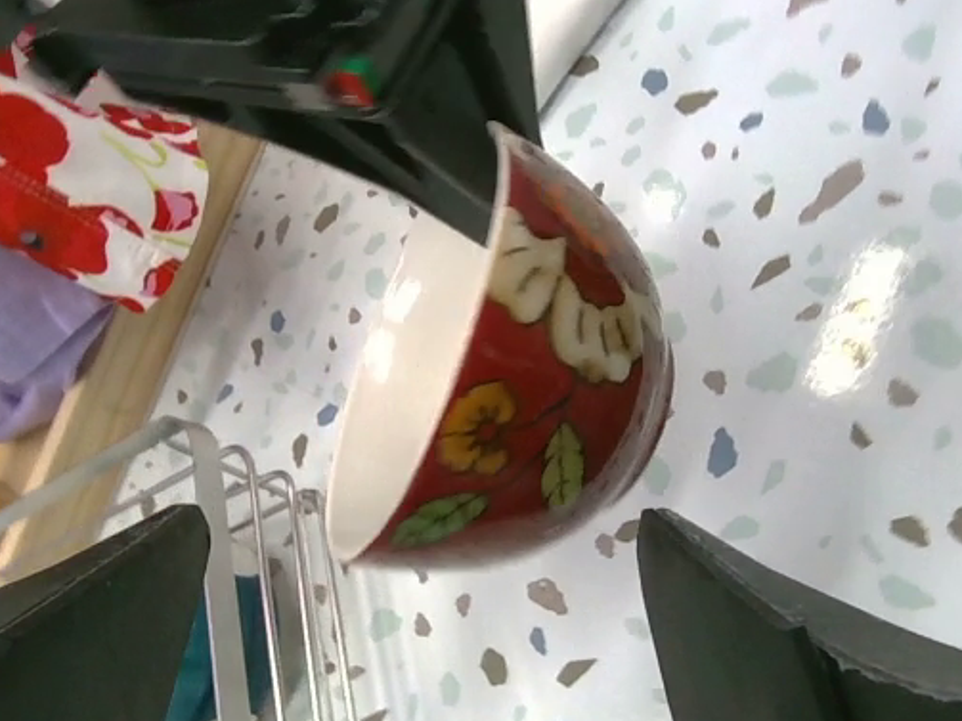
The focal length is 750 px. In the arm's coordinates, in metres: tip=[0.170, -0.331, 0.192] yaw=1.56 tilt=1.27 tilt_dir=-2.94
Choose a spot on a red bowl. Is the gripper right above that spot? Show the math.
Red bowl: at (507, 412)
Spot straight below the gripper: (420, 526)
Error right in the picture: about 0.023 m
Error up in the picture: about 0.018 m
Picture right, in the arm's axes = (cos(yaw), sin(yaw)) = (cos(1.56), sin(1.56)) = (0.011, 1.000)
Picture up, in the arm's axes = (-sin(yaw), cos(yaw)) = (-1.000, 0.011)
Move = error right * picture right + error up * picture up = 0.023 * (0.011, 1.000) + 0.018 * (-1.000, 0.011) = (-0.018, 0.023) m
Target = tip + move = (0.170, -0.331) + (-0.018, 0.023) = (0.152, -0.308) m
Length of the move = sqrt((-0.018)^2 + 0.023^2) = 0.029 m
Lined up (within 0.02 m)? 0.029 >= 0.02, so no
